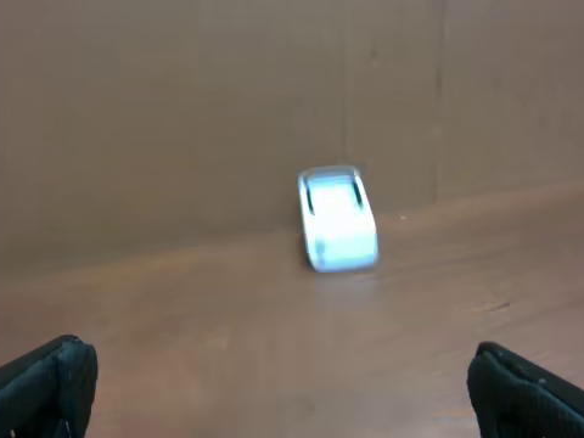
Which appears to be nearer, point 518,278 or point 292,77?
point 518,278

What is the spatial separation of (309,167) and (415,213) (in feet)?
0.591

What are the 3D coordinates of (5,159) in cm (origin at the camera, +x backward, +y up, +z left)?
(-56.5, 8.8, 42.5)

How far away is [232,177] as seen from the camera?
2.016 ft

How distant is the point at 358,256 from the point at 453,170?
0.251 meters

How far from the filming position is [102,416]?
0.361 metres

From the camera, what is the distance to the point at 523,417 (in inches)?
3.05

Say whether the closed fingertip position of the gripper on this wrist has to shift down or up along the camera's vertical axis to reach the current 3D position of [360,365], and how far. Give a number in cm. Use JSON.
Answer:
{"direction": "down", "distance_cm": 10.6}

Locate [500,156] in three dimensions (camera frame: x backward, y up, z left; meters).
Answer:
(-0.646, 0.101, -0.336)

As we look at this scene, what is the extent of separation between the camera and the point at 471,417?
0.320 meters

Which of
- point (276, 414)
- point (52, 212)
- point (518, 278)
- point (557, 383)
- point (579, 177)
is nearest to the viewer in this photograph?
point (557, 383)

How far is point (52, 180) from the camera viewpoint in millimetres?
587

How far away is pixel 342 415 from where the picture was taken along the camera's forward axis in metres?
0.335

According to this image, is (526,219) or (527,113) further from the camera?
(527,113)

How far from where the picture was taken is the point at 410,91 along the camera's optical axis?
1.909 ft

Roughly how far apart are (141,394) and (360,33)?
51.2 centimetres

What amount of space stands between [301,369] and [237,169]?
1.082 feet

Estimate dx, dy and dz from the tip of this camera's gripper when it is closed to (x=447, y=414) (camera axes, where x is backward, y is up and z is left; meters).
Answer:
(-0.231, -0.126, -0.131)

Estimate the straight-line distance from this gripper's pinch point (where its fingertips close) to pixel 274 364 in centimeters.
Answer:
31.9

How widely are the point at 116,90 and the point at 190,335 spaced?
349mm

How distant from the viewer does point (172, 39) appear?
1.694 feet

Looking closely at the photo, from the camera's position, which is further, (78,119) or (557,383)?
(78,119)

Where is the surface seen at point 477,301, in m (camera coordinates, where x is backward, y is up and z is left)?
(-0.437, -0.090, -0.202)

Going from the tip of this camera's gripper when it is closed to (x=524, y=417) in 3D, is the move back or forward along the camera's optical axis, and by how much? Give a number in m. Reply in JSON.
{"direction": "back", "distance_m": 0.018}

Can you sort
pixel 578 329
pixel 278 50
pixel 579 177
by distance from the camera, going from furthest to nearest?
pixel 579 177 → pixel 278 50 → pixel 578 329

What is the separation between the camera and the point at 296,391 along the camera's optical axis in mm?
363

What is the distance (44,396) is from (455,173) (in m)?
0.664
